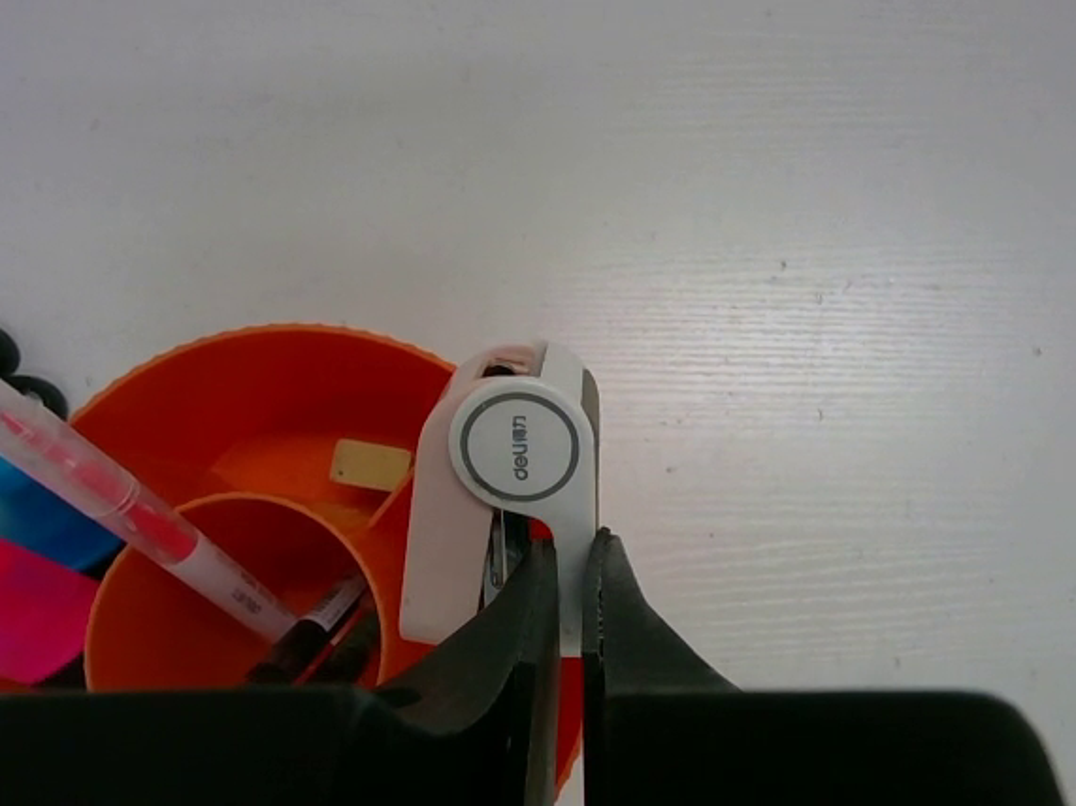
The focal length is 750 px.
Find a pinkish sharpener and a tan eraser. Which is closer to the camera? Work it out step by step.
Pinkish sharpener: at (494, 499), depth ≈ 13.4 cm
Tan eraser: at (372, 464), depth ≈ 20.4 cm
Comparison: 13.4 < 20.4
Answer: pinkish sharpener
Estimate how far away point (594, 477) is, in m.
0.13
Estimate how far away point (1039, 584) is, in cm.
26.9
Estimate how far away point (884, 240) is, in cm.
28.2
